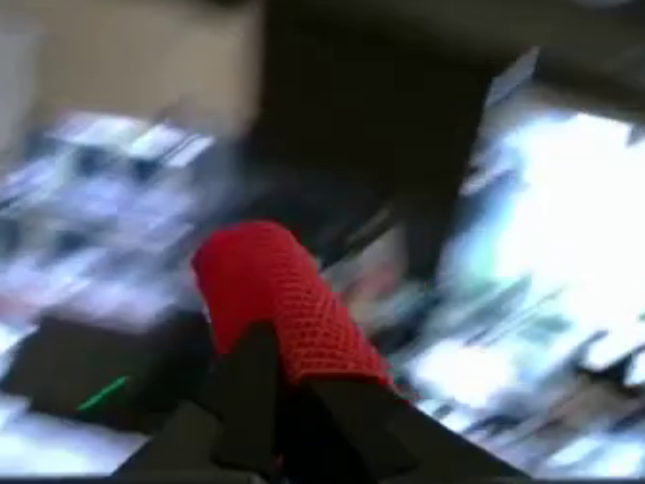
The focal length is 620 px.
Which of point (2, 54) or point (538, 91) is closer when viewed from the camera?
point (2, 54)

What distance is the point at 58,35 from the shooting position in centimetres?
325.2

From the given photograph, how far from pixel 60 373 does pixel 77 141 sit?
7.921 ft

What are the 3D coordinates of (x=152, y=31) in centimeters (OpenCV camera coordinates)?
(-95.1, -117.6, 334.3)

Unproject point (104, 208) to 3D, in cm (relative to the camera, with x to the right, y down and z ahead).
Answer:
(-122.2, -18.8, 332.2)

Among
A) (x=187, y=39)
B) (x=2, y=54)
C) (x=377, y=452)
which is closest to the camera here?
(x=377, y=452)

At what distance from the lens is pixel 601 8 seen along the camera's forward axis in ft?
12.257

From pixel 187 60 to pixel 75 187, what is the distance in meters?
0.951

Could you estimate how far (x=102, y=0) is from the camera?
10.696ft

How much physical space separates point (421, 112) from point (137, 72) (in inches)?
64.43

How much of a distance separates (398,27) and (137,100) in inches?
59.92

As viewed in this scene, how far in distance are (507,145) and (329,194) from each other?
1.050 m

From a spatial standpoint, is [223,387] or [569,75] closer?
[223,387]

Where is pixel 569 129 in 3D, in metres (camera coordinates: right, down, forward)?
(1.368, -0.637, 3.766)

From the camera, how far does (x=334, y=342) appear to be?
9.4cm

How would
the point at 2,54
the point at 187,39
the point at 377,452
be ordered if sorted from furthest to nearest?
the point at 187,39
the point at 2,54
the point at 377,452

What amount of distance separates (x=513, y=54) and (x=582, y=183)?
2.676 feet

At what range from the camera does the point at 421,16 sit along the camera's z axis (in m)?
3.574

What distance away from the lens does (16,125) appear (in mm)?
3200

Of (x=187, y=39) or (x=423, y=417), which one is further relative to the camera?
(x=187, y=39)

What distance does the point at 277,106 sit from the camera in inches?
138.96

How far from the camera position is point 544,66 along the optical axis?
3748 mm

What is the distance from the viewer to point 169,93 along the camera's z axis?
11.220 feet
